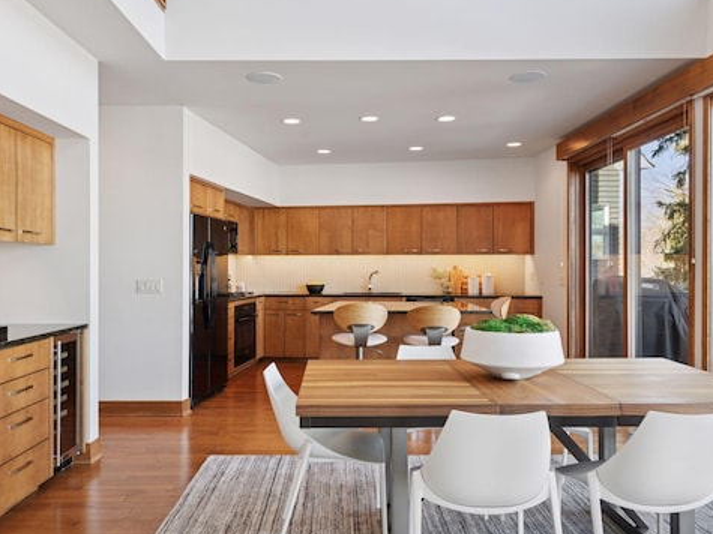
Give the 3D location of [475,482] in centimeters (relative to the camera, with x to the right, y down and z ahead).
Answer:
(40, 73, 200)

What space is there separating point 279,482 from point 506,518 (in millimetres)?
1323

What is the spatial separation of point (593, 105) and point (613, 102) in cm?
16

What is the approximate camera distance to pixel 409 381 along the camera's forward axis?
2572 mm

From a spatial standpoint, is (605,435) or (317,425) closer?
(317,425)

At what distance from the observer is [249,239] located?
8.14 meters

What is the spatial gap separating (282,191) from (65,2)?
16.3 feet

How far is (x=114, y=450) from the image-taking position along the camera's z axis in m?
4.13

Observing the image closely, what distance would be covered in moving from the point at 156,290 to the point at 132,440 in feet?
4.20

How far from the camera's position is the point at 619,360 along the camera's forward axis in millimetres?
3192

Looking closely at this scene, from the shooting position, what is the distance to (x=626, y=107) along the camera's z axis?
16.0ft

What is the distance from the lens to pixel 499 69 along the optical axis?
413 cm

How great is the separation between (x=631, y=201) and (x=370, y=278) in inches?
159

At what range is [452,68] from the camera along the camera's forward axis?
4068mm

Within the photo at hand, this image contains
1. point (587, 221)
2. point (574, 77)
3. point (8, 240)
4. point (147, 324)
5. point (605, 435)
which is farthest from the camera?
point (587, 221)

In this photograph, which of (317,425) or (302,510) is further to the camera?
(302,510)

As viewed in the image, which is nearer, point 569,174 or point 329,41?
point 329,41

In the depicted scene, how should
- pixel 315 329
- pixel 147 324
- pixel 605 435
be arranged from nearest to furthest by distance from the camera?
pixel 605 435 < pixel 147 324 < pixel 315 329

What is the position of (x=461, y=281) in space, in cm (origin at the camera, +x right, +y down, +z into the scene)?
(142, 19, 808)

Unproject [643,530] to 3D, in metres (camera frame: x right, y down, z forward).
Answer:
(1.35, 1.24, 2.80)

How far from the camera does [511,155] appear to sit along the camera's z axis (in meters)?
7.52

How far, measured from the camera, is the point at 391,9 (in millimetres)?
3893

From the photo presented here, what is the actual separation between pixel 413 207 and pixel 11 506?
19.4ft
